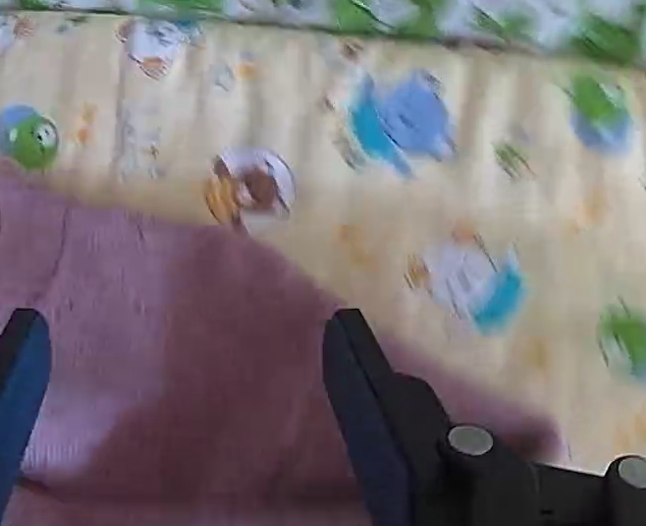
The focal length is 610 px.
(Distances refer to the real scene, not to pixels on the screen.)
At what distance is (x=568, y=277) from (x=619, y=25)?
0.275 ft

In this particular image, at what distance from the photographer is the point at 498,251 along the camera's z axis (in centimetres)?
18.2

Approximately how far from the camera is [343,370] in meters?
0.110

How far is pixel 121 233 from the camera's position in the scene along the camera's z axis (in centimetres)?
18.0

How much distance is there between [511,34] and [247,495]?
0.161 metres

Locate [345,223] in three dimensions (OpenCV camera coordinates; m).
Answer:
(0.007, -0.012, 0.192)

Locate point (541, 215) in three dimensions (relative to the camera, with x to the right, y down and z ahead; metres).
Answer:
(0.071, -0.013, 0.184)

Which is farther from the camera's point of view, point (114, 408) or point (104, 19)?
point (104, 19)

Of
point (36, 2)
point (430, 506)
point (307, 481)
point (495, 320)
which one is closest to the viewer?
point (430, 506)

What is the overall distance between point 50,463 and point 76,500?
15 mm

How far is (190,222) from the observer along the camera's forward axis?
182 mm

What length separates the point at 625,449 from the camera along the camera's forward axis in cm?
15.5

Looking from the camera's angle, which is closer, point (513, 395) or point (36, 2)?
point (513, 395)

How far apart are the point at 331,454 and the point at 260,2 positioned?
0.156 meters

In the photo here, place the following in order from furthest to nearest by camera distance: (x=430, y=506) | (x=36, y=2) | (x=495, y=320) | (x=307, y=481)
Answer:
(x=36, y=2) > (x=495, y=320) > (x=307, y=481) > (x=430, y=506)

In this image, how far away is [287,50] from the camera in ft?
0.661

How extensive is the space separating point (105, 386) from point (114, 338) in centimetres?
1.5

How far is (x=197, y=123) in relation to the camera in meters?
0.202

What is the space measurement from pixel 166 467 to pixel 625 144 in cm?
17.3

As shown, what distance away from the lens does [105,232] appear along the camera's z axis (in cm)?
18.0

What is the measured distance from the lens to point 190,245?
17.8cm

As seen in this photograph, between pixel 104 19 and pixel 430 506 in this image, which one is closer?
pixel 430 506

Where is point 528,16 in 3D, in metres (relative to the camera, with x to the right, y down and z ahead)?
(0.070, -0.075, 0.176)
